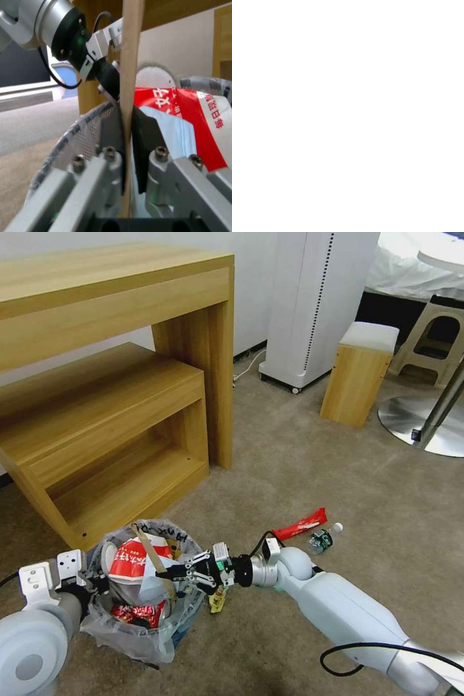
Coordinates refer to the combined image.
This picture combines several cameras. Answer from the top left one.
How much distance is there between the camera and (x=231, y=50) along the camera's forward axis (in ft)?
1.168

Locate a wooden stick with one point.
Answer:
[129,64]

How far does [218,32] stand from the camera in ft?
1.220

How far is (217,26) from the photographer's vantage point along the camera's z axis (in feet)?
1.217

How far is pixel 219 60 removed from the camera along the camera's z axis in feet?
1.239

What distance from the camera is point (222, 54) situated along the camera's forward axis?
14.58 inches

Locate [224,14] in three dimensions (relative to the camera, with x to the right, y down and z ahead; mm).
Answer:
(246, -173, 357)

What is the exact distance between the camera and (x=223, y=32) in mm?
363

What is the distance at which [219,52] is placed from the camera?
0.375m

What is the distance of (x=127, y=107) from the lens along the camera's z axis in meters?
0.122
